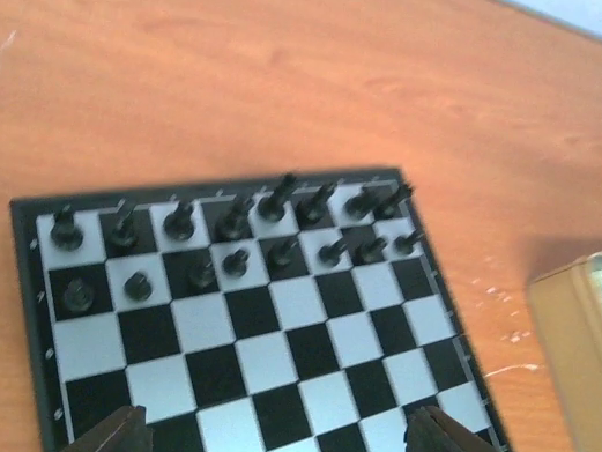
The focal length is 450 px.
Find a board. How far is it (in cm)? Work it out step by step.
Position in the image: (279, 380)
Edges: (35, 389), (472, 349)
Apparent span = sqrt((472 - 35)^2 + (389 - 349)^2) = 439 px
Physical span: about 27.9 cm
Distance from the camera = focal length * physical span / apparent span = 450 * 27.9 / 439 = 28.6 cm
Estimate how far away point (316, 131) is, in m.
0.370
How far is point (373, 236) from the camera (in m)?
0.330
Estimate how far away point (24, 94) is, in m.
0.300
